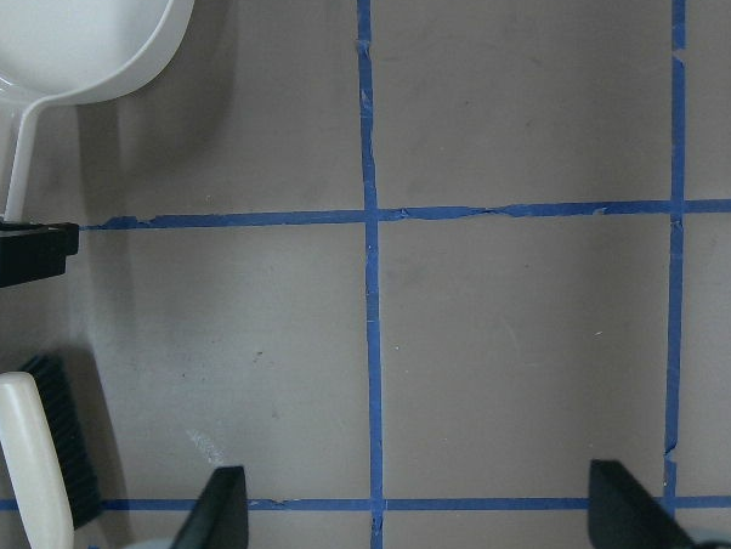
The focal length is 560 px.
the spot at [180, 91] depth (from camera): 448 mm
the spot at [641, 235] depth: 436 mm
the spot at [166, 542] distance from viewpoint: 485 mm
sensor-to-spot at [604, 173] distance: 433 mm
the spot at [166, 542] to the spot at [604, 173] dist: 472 mm
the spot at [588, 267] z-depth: 441 mm
